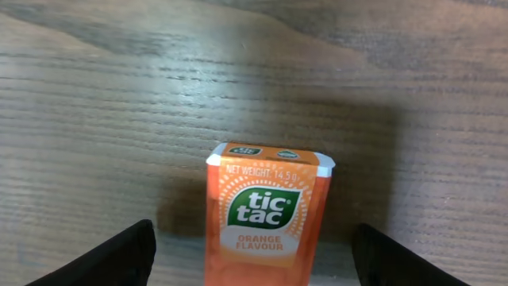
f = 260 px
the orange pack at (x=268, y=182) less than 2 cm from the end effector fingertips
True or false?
False

